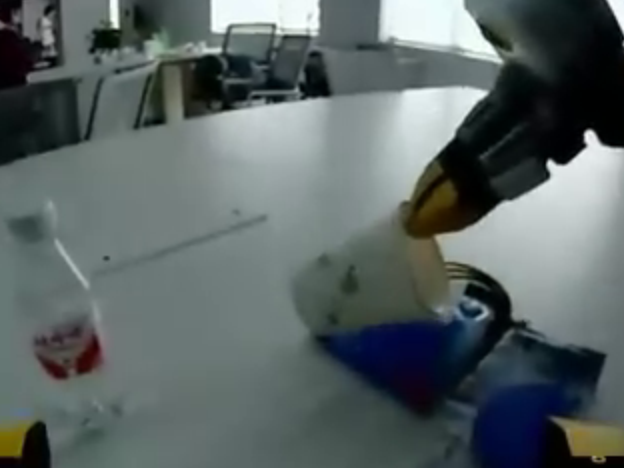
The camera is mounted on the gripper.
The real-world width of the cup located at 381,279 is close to 5.9 centimeters.
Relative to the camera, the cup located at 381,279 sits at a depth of 23.6 centimeters.
